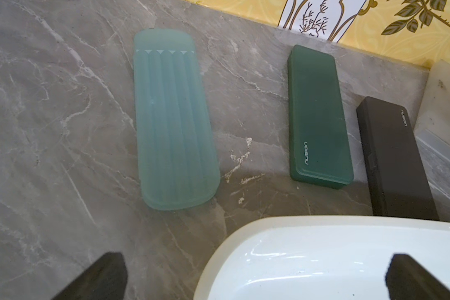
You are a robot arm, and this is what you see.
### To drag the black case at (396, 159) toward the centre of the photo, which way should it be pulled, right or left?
Left.

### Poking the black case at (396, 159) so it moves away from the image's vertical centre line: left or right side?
Left.

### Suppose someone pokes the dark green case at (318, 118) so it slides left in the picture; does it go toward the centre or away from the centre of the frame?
Toward the centre.

